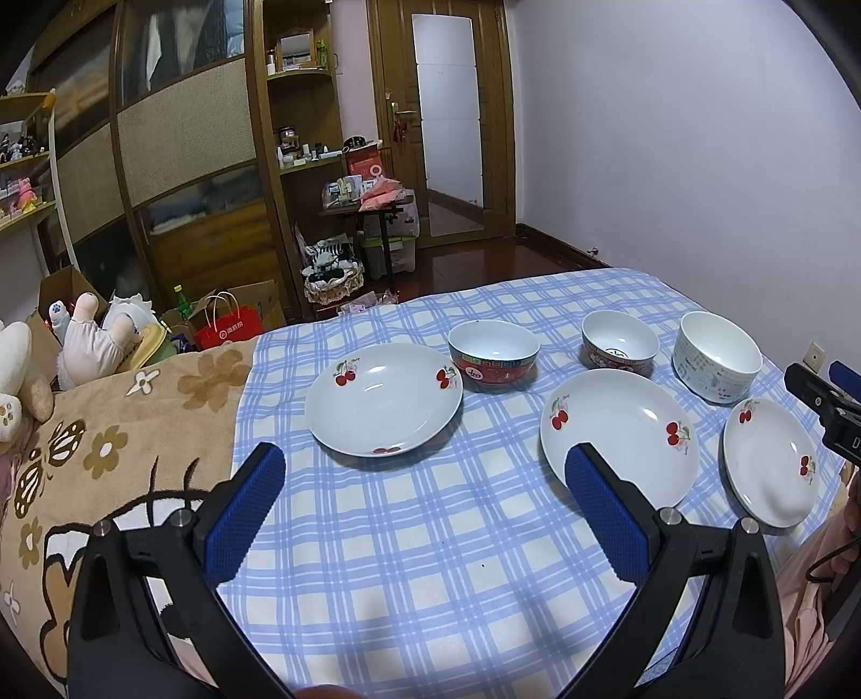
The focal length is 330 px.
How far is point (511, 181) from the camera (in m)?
2.053
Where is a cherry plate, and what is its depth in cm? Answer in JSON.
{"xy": [383, 399], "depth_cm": 40.2}
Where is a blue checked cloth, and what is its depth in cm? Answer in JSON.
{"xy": [446, 569], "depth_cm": 23.1}
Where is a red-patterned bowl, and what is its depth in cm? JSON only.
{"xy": [488, 338], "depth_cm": 43.6}
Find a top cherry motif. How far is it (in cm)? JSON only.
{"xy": [345, 372], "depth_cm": 43.5}
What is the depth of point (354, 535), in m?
0.260
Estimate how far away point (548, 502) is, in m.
0.271
